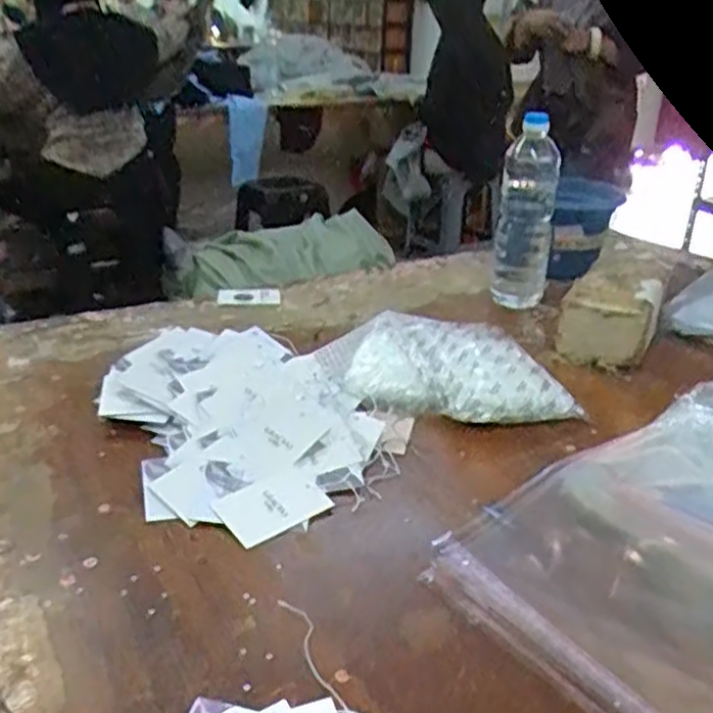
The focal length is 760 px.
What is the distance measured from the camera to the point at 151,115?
265.0cm

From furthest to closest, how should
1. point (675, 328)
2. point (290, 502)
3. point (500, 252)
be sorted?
point (500, 252)
point (675, 328)
point (290, 502)

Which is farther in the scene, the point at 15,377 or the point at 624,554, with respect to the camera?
the point at 15,377

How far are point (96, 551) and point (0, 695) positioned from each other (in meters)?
0.150

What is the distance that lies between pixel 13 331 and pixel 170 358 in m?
0.273

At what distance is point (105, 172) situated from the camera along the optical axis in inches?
101.72

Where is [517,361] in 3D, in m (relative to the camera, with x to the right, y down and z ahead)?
(0.178, 0.005, 0.838)

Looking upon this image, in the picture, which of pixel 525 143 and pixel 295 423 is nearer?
pixel 295 423

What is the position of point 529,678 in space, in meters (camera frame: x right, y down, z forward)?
(0.114, 0.213, 0.500)

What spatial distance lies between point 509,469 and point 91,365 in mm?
506

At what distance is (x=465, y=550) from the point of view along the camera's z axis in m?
0.614

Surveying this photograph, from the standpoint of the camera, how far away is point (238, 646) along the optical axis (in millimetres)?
519

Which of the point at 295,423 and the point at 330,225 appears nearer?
the point at 295,423

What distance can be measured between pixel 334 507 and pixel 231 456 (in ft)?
0.357

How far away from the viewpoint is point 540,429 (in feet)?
2.627

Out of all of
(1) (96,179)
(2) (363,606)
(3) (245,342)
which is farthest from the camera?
(1) (96,179)

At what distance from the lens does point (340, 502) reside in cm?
66.9

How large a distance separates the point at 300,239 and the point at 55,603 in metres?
1.813

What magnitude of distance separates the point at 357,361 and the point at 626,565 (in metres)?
0.393

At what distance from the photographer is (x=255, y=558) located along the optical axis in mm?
609

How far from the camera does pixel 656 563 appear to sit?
1.930 feet

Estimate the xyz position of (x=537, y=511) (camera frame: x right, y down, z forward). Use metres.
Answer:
(0.153, 0.130, 0.636)

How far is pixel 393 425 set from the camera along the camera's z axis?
2.593ft
